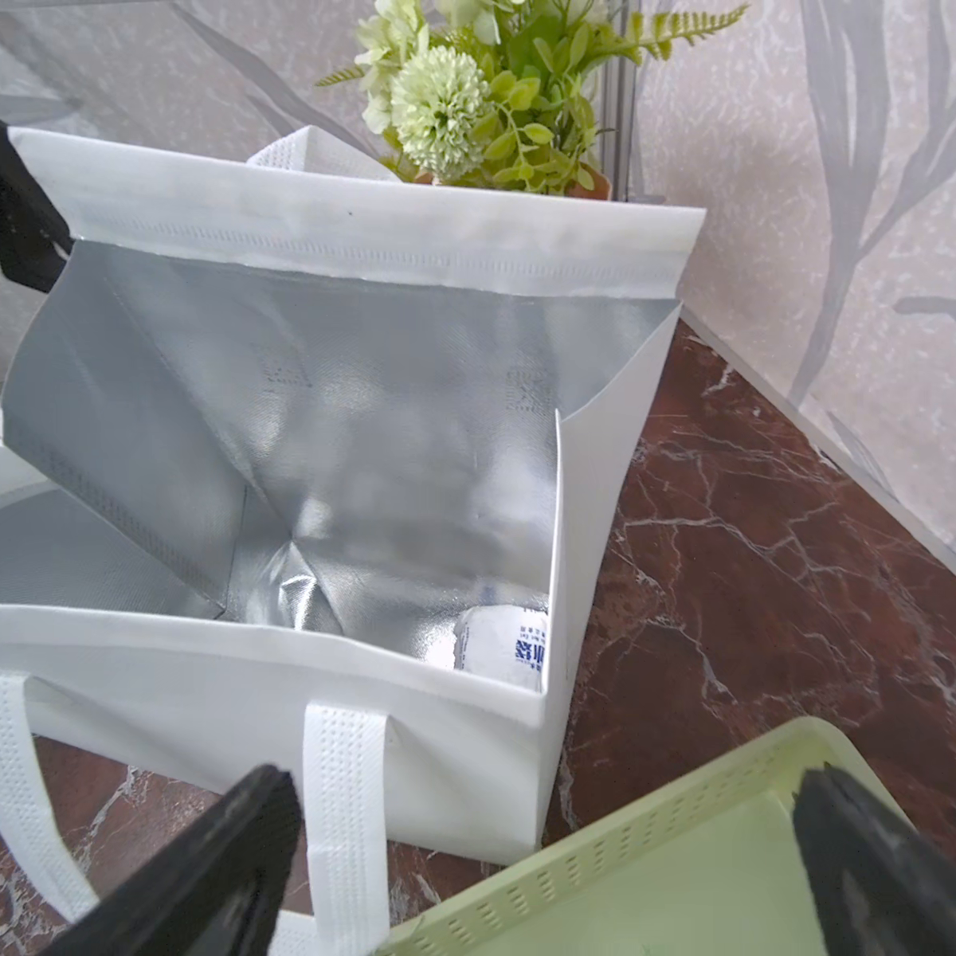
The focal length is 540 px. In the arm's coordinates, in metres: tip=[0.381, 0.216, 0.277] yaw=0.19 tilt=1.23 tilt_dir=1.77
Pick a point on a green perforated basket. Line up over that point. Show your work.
Green perforated basket: pixel (682, 878)
Going straight down, the gripper lands at: (563, 952)
Gap right in the image: about 0.068 m
Gap up in the image: about 0.031 m
Image right, in the arm's axes = (cos(yaw), sin(yaw)) = (cos(0.19), sin(0.19)) = (0.982, 0.189)
Image up, in the arm's axes = (-sin(yaw), cos(yaw)) = (-0.189, 0.982)
Move = gap right * image right + gap up * image up = 0.068 * (0.982, 0.189) + 0.031 * (-0.189, 0.982) = (0.061, 0.043) m
Goal = tip + move = (0.381, 0.216) + (0.061, 0.043) = (0.442, 0.259) m
Distance to move = sqrt(0.061^2 + 0.043^2) = 0.075 m
Already lined up (within 0.02 m)? 0.075 >= 0.02, so no
